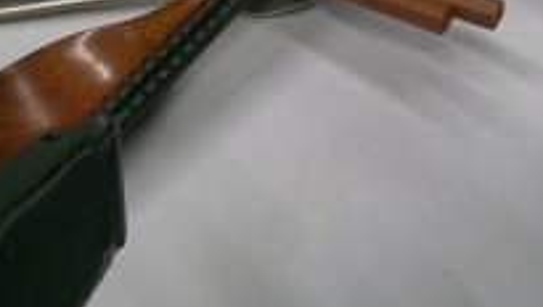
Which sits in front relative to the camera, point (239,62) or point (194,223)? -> I'd say point (194,223).
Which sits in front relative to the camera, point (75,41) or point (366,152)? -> I'd say point (366,152).
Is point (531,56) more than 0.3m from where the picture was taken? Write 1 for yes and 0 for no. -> 0
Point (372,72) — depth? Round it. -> 0.17m from the camera.
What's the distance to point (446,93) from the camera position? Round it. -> About 0.16m.
